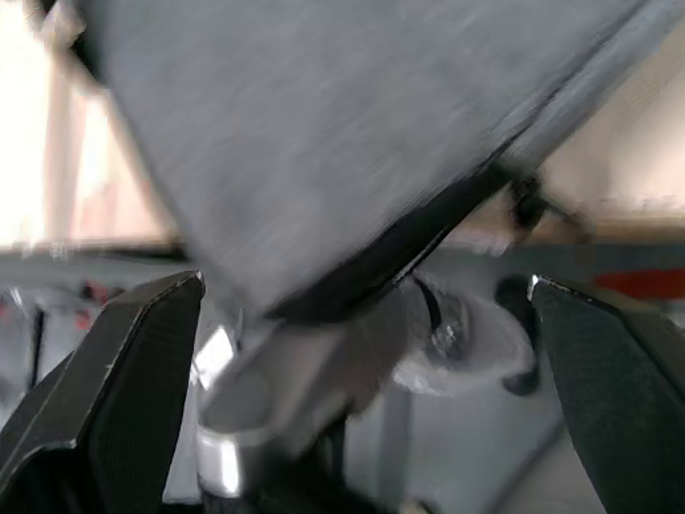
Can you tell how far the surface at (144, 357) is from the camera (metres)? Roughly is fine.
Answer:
0.07 m
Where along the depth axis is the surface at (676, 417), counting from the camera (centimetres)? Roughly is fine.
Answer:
7 cm
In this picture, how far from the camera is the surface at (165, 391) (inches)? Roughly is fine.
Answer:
3 in
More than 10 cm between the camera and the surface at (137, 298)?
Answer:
No
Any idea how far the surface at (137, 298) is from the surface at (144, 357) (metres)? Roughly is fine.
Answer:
0.01 m
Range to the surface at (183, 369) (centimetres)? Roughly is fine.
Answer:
10 cm
